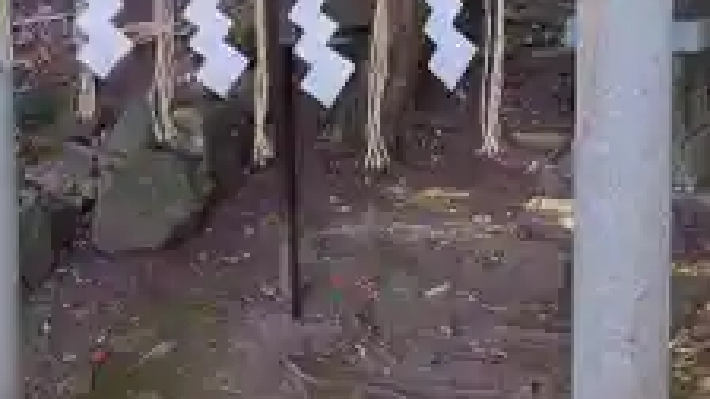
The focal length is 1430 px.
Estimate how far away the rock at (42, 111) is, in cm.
615.6
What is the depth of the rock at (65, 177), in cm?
554.7
